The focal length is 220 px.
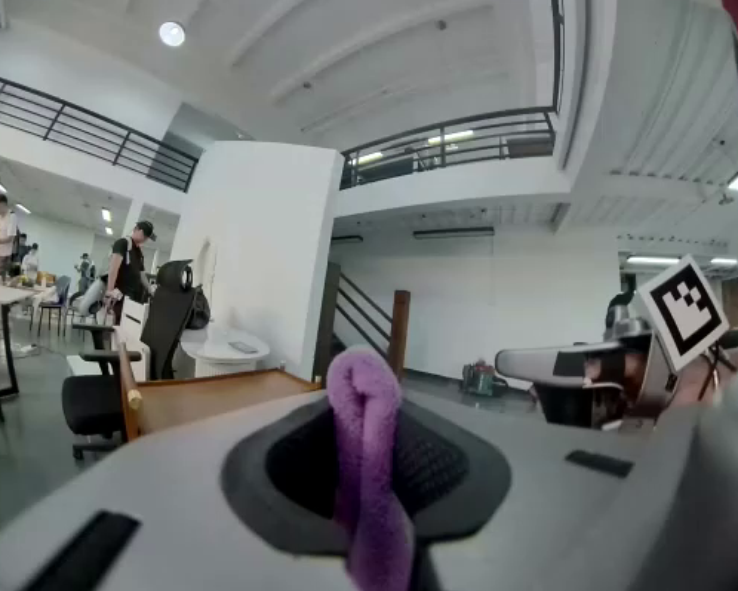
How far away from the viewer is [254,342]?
1.052 m

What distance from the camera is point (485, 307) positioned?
9.857 feet

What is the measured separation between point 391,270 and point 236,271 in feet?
8.396

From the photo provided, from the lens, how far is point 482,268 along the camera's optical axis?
306.3 cm

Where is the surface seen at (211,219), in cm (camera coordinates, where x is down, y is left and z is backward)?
(-82.7, 175.7, -207.0)

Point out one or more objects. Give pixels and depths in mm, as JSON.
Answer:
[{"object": "cloth", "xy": [368, 476], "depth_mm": 85}]

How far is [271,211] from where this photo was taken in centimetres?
144.9

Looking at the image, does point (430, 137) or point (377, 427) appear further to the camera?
point (430, 137)

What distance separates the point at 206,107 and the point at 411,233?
457.5cm

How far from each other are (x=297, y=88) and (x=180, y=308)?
16.398ft

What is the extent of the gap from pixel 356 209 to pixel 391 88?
10.025 ft

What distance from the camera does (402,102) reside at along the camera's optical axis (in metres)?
3.657

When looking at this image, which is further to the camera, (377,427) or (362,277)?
(362,277)

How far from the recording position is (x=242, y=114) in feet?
10.979

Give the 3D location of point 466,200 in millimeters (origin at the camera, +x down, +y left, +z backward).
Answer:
(-974, -1018, -2105)

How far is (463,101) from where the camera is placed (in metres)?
3.106

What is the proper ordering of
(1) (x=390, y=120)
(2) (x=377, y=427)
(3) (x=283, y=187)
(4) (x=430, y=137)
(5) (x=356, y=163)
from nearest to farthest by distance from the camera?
1. (2) (x=377, y=427)
2. (3) (x=283, y=187)
3. (4) (x=430, y=137)
4. (5) (x=356, y=163)
5. (1) (x=390, y=120)

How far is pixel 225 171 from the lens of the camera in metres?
2.120
